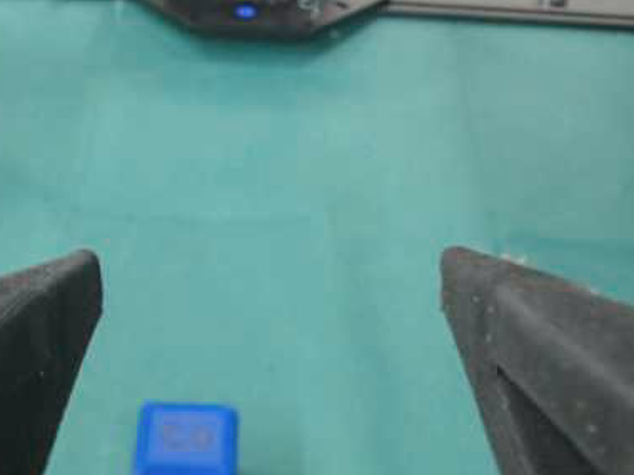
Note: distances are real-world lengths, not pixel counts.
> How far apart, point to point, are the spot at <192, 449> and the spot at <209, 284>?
Roughly 14.7cm.
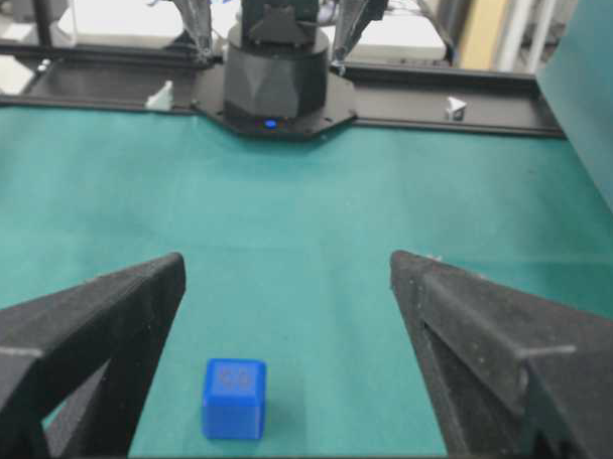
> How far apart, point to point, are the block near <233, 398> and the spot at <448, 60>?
Roughly 86.2cm.
